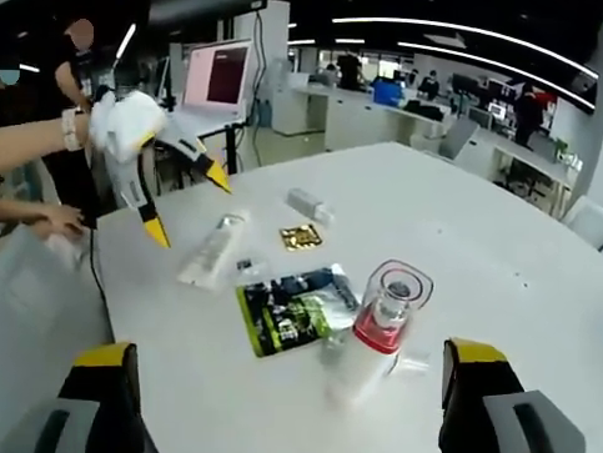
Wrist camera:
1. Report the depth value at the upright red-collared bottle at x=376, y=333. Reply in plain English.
The depth is 16.1 centimeters.
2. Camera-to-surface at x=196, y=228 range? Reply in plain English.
The depth is 47.1 centimeters.
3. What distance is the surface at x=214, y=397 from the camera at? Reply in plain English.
It's about 22.2 centimeters away.
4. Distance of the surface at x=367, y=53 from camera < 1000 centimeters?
yes
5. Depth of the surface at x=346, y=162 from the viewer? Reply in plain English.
It's 82.2 centimeters away.
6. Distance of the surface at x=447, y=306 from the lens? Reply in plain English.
34.3 centimeters from the camera.
